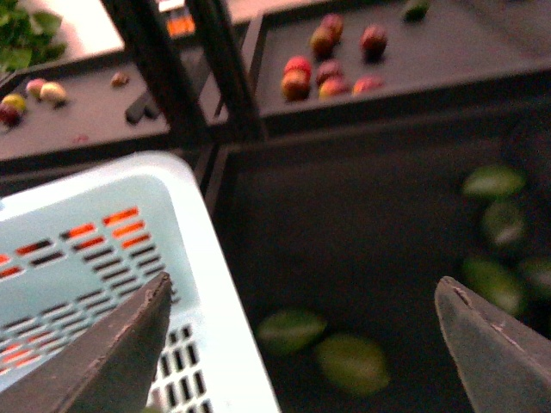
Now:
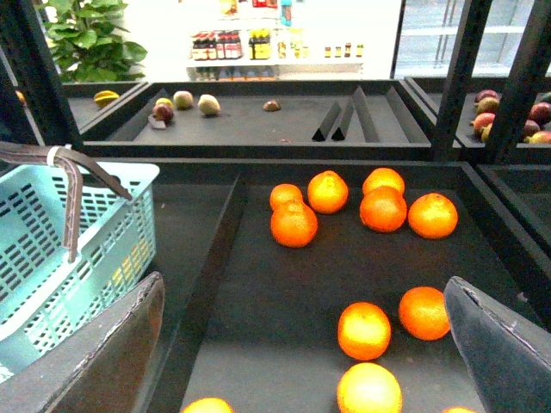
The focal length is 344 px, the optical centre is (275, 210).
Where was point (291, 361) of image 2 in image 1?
out of view
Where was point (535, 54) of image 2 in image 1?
out of view
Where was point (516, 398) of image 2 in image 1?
on the gripper
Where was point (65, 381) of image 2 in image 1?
on the gripper
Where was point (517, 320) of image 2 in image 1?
on the gripper
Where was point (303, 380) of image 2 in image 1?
out of view
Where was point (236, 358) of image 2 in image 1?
out of view
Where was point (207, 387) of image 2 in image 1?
out of view
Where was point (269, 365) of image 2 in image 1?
out of view
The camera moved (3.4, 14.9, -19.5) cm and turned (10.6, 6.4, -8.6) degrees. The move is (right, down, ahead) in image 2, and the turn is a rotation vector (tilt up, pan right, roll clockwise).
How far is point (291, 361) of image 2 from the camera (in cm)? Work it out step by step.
Match in image 1: out of view, so can't triangulate
Estimated depth ≈ 51.7 cm
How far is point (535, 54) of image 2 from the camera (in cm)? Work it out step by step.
Match in image 1: out of view, so can't triangulate
Estimated depth ≈ 70.7 cm
